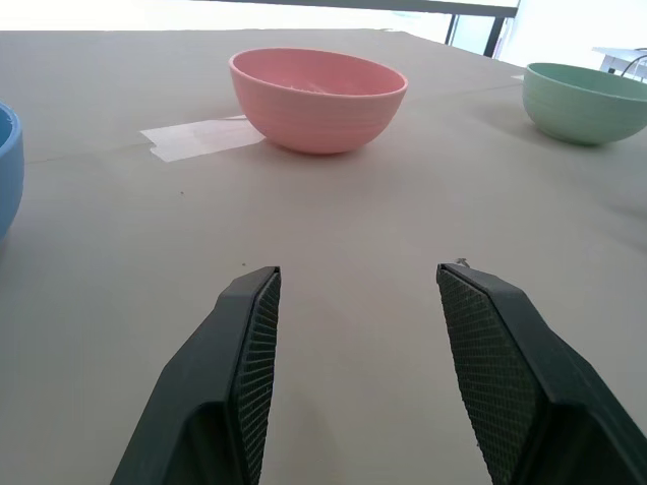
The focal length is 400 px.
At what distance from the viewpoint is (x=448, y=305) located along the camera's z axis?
0.10m

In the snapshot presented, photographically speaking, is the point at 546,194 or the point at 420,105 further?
the point at 420,105

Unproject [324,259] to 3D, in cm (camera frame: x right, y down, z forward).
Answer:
(0.0, 1.0, 22.5)

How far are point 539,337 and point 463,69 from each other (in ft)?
2.40

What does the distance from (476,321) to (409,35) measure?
3.311ft

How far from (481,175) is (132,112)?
0.32 metres

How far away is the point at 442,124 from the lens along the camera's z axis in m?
0.44

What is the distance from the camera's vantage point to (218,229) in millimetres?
239

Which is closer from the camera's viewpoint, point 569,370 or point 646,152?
point 569,370

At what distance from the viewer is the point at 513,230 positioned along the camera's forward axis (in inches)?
10.78

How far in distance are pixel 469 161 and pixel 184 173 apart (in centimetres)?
24.7

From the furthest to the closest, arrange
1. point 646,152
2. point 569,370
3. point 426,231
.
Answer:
point 646,152 > point 426,231 > point 569,370

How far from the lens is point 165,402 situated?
0.197ft

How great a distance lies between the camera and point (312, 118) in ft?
0.94

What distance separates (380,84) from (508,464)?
1.112ft

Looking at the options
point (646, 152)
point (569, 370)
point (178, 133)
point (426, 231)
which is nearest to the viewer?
point (569, 370)

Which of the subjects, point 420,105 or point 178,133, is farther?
point 420,105

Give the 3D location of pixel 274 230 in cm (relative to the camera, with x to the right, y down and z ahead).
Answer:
(-3.0, -0.7, 24.3)

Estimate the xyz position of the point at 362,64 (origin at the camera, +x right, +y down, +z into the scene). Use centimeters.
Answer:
(3.6, -16.3, 36.5)

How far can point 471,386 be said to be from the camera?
3.20 inches

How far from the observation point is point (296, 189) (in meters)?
0.28

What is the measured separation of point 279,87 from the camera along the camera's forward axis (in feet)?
0.88

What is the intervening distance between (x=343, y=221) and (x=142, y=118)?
0.23 m
